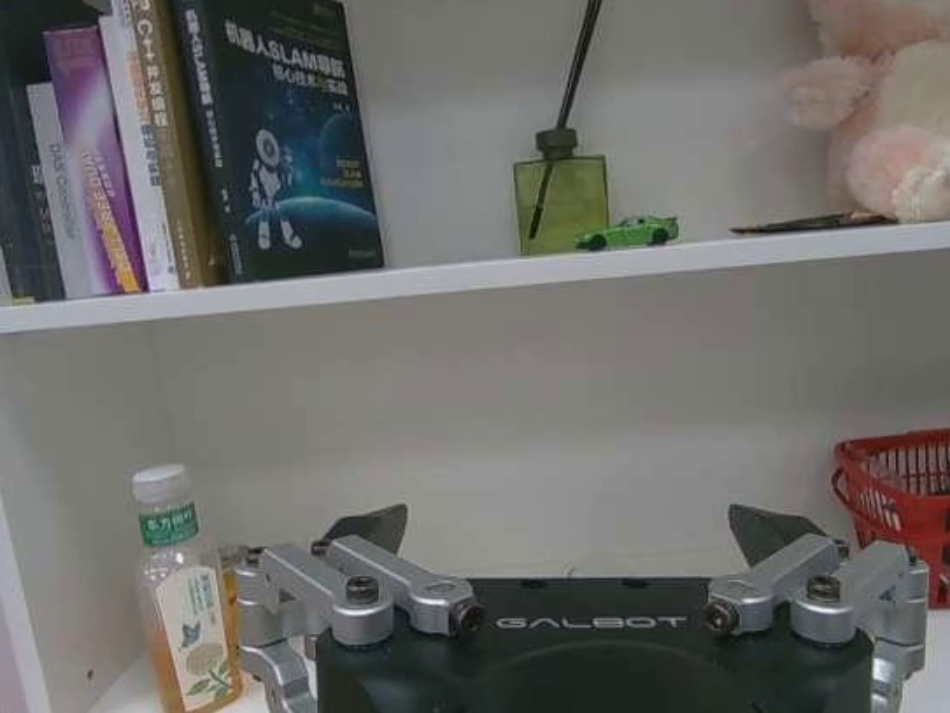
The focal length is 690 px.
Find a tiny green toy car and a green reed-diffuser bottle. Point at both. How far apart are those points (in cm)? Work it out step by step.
Tiny green toy car: at (633, 232), depth ≈ 53.4 cm
Green reed-diffuser bottle: at (560, 188), depth ≈ 66.6 cm
Offset across the image ≈ 8.5 cm
Depth offset = 66.6 − 53.4 = 13.2 cm
Distance = √(offset across the image² + depth offset²) = √(8.5² + 13.2²) = 15.7 cm
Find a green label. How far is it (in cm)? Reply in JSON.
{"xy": [174, 526], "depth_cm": 54.1}
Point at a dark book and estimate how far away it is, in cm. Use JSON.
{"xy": [263, 42], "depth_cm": 56.6}
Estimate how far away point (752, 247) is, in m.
0.47
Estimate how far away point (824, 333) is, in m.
0.73
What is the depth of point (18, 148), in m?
0.53
